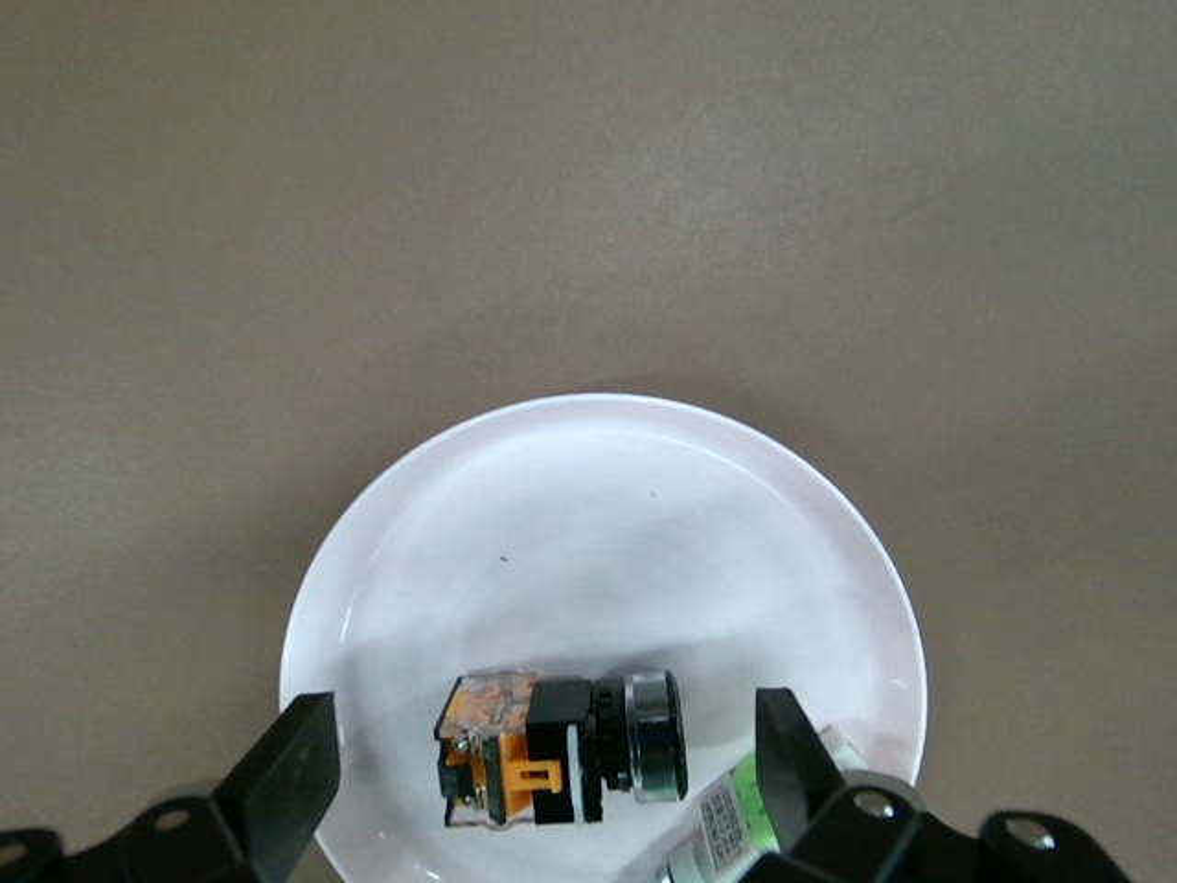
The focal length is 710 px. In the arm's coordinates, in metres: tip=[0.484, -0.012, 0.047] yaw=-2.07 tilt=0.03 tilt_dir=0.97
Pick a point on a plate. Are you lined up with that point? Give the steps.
Plate: pixel (571, 534)
Where the gripper would land: (560, 620)
Error right in the image ≈ 0.004 m
Error up in the image ≈ 0.028 m
Image right, in the arm's axes = (cos(yaw), sin(yaw)) = (cos(-2.07), sin(-2.07)) = (-0.479, -0.878)
Image up, in the arm's axes = (-sin(yaw), cos(yaw)) = (0.878, -0.479)
Move = error right · image right + error up · image up = 0.004 · (-0.479, -0.878) + 0.028 · (0.878, -0.479) = (0.023, -0.017) m
Target = tip + move = (0.484, -0.012) + (0.023, -0.017) = (0.507, -0.029) m
Distance to move = √(0.023² + (-0.017)²) = 0.029 m
Lined up (within 0.02 m)? 0.029 ≥ 0.02, so no
